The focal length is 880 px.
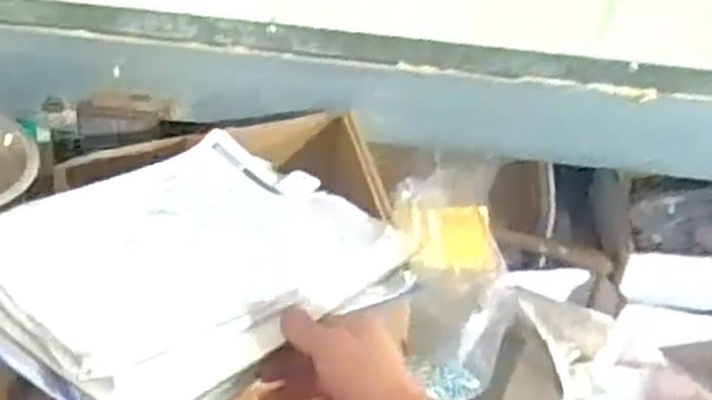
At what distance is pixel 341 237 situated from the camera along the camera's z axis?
71.5cm

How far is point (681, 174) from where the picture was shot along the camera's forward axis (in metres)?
1.143

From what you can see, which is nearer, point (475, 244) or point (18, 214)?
point (18, 214)

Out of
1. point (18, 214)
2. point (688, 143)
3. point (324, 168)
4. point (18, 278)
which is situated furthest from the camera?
point (688, 143)

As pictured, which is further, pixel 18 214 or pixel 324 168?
pixel 324 168

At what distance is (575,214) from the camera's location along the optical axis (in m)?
1.191

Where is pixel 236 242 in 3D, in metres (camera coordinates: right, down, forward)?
(-0.097, 0.034, 0.712)

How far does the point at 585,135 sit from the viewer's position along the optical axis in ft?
3.809

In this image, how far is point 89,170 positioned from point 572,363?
1.619ft

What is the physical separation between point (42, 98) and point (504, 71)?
0.456 meters

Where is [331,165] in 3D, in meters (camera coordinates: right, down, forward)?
(-0.027, -0.033, 0.896)

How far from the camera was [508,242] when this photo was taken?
3.665 feet

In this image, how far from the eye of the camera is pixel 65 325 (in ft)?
1.862

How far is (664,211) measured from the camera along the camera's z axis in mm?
1126

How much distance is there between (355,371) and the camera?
54.8 cm

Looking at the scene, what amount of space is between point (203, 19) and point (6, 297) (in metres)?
0.371

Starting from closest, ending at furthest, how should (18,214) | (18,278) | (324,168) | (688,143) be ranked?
(18,278), (18,214), (324,168), (688,143)

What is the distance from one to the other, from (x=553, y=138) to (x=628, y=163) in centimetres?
9.1

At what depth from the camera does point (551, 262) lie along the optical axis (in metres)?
1.073

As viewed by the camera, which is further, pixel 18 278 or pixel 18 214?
pixel 18 214

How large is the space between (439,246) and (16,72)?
0.481 metres

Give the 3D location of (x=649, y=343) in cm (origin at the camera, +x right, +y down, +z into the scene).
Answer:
(31.9, 16.4, 105.9)

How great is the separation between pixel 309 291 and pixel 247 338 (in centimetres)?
8.4
